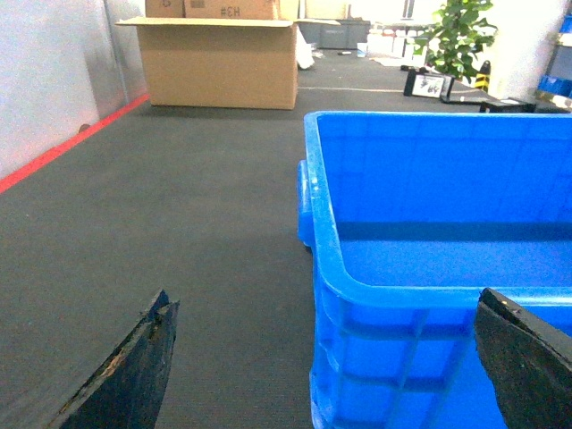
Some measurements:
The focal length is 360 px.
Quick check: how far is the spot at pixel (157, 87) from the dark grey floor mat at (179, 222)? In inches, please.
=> The distance separating the spot at pixel (157, 87) and the dark grey floor mat at (179, 222) is roughly 28.8 inches.
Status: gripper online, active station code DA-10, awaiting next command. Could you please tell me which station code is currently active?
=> DA-10
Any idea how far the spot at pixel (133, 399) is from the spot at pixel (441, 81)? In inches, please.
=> The distance from the spot at pixel (133, 399) to the spot at pixel (441, 81) is 59.2 inches.
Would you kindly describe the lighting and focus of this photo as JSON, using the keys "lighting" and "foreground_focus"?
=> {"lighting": "bright", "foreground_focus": "sharp"}
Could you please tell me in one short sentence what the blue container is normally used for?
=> It is normally used for holding or storing items.
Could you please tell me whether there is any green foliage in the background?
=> Yes, there is.
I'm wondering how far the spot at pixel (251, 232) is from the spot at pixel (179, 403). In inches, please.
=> The 3D distance between the spot at pixel (179, 403) and the spot at pixel (251, 232) comes to 10.7 inches.
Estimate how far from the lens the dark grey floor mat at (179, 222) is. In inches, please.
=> Along the camera's viewing axis, the dark grey floor mat at (179, 222) is 22.0 inches out.
